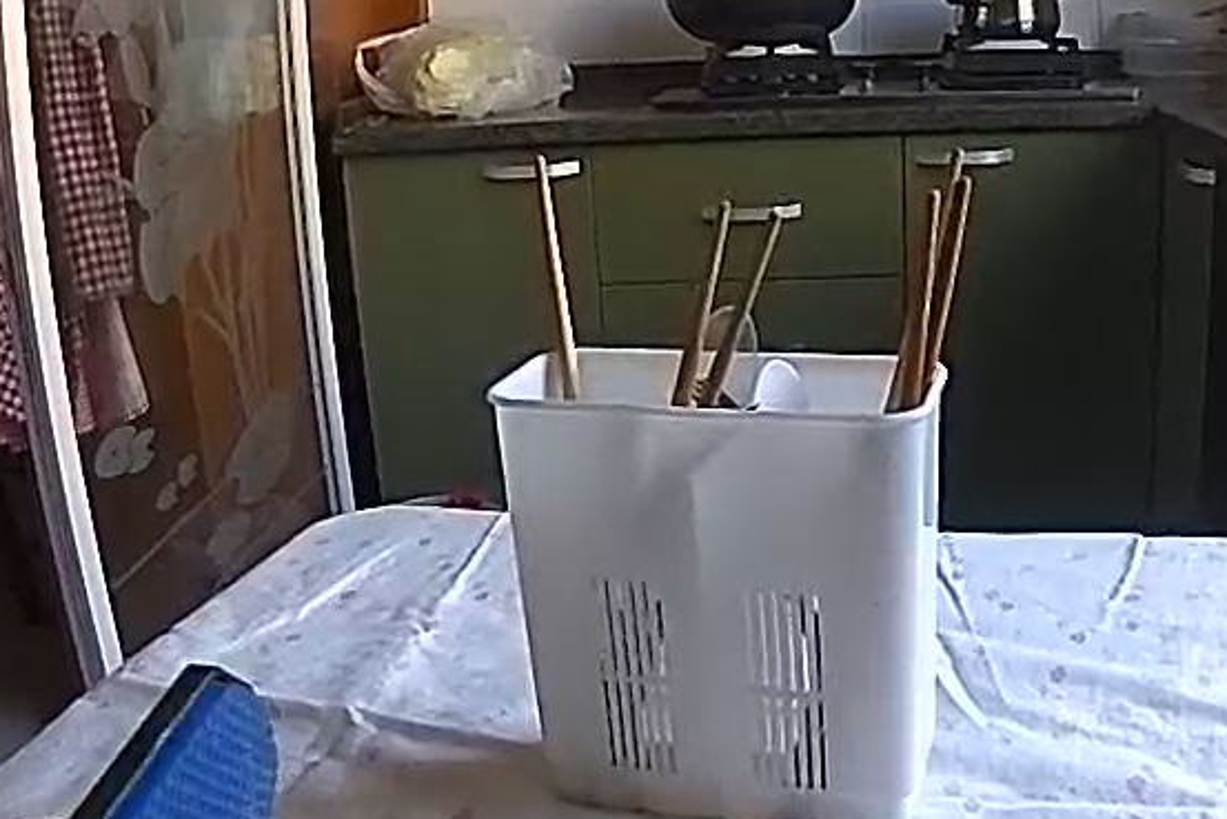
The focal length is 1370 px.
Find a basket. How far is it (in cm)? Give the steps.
Location: (720, 580)
Edge pixels: (521, 581), (933, 598)
Size in pixels = √((933 - 521)² + (598 - 581)²) = 412 px
Physical size ≈ 13.9 cm
Depth = focal length × physical size / size in pixels = 1370 × 13.9 / 412 = 46.2 cm
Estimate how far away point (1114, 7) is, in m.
2.534
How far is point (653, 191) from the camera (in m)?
2.057
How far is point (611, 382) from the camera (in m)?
0.482
